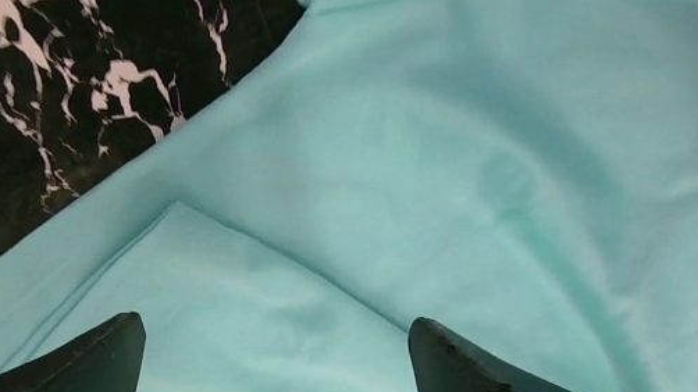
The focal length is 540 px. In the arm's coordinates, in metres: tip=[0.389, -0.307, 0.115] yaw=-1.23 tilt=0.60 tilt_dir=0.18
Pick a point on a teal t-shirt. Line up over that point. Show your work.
Teal t-shirt: pixel (477, 145)
Spot straight below the gripper: (253, 242)
Error right in the picture ≈ 0.100 m
Error up in the picture ≈ 0.045 m
Picture right, in the arm's axes = (cos(yaw), sin(yaw)) = (cos(-1.23), sin(-1.23)) = (0.334, -0.942)
Picture up, in the arm's axes = (-sin(yaw), cos(yaw)) = (0.942, 0.334)
Move = error right × picture right + error up × picture up = 0.100 × (0.334, -0.942) + 0.045 × (0.942, 0.334) = (0.076, -0.079) m
Goal = tip + move = (0.389, -0.307) + (0.076, -0.079) = (0.465, -0.386) m
Distance to move = √(0.076² + (-0.079)²) = 0.110 m
Lined up to begin with (within 0.02 m)? 0.110 ≥ 0.02, so no
